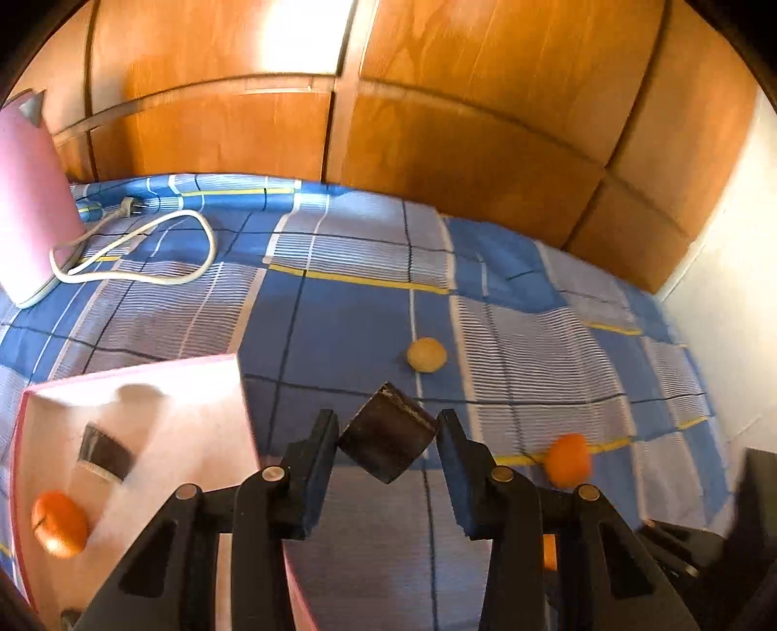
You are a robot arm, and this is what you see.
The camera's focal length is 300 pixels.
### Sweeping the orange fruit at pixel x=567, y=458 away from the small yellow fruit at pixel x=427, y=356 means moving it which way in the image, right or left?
right

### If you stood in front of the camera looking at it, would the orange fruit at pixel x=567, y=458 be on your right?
no

